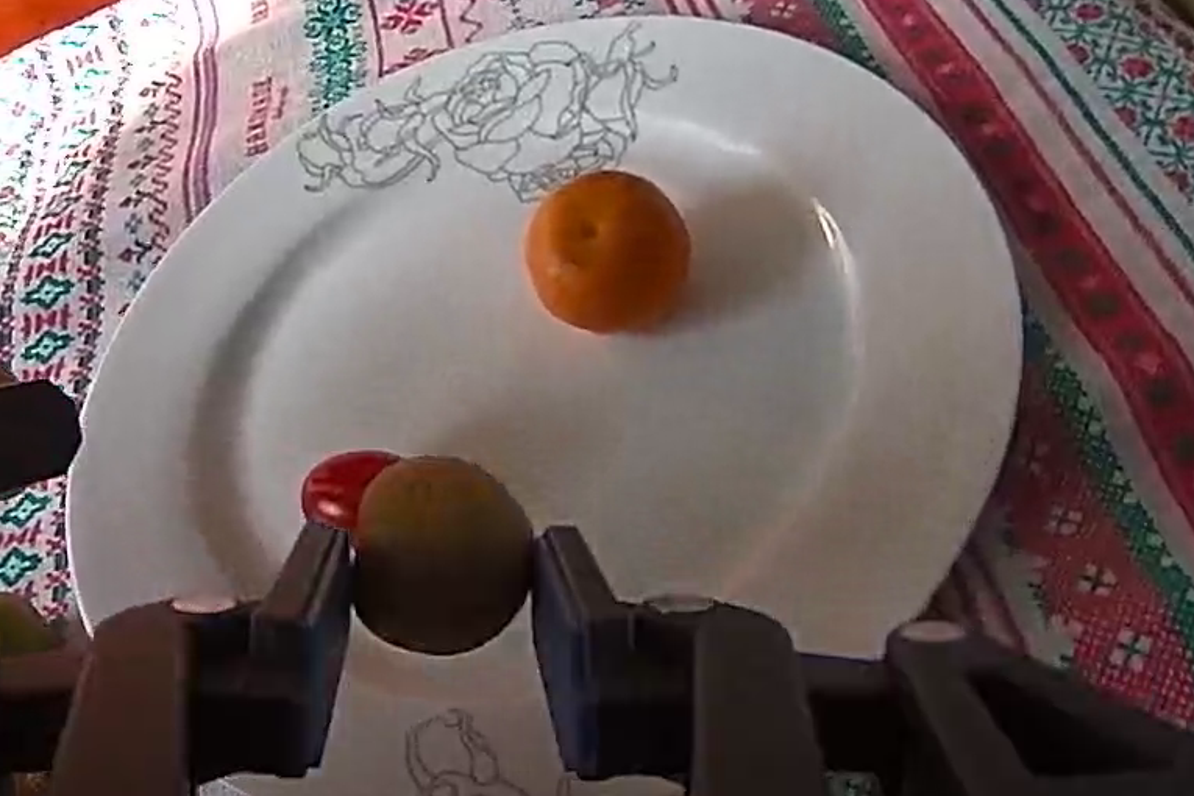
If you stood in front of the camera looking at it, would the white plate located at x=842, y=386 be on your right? no
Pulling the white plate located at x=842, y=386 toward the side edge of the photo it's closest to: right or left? right
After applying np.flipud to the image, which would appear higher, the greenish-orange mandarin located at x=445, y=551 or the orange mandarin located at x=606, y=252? the greenish-orange mandarin
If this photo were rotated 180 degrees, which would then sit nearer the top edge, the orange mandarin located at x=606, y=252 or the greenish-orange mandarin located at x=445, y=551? the greenish-orange mandarin
